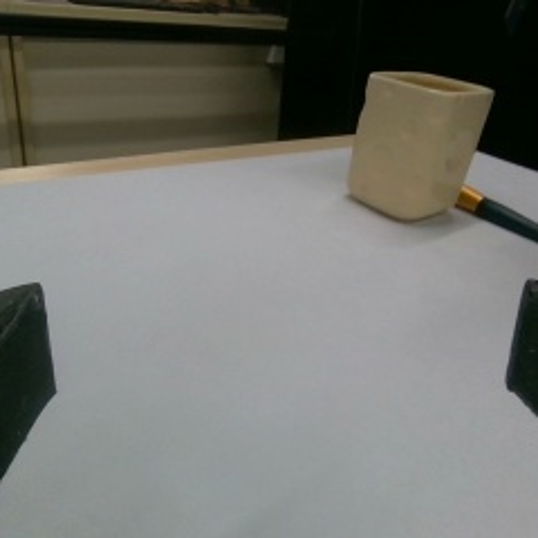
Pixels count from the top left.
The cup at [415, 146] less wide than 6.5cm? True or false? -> false
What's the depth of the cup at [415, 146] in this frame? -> 37cm
